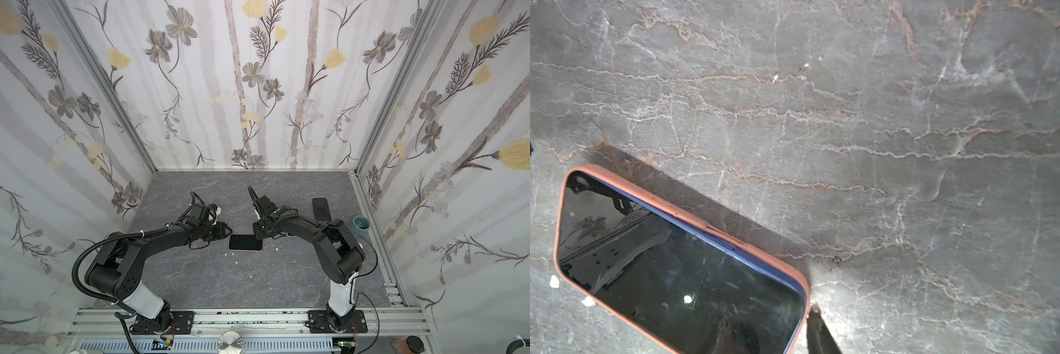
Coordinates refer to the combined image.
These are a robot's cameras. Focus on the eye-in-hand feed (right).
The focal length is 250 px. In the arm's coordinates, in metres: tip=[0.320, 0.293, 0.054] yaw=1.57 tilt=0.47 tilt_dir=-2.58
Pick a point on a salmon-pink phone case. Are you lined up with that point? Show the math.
Salmon-pink phone case: at (671, 207)
Where the gripper would land: (777, 296)
Gap right in the picture ≈ -0.058 m
Gap up in the picture ≈ 0.037 m
Picture right, in the arm's axes = (cos(yaw), sin(yaw)) = (cos(1.57), sin(1.57)) = (0.001, 1.000)
Picture up, in the arm's axes = (-sin(yaw), cos(yaw)) = (-1.000, 0.001)
Move = gap right × picture right + gap up × picture up = -0.058 × (0.001, 1.000) + 0.037 × (-1.000, 0.001) = (-0.037, -0.058) m
Goal = tip + move = (0.320, 0.293) + (-0.037, -0.058) = (0.283, 0.235) m
Length of the move = √((-0.037)² + (-0.058)²) = 0.069 m
Lined up (within 0.02 m)? 0.069 ≥ 0.02, so no
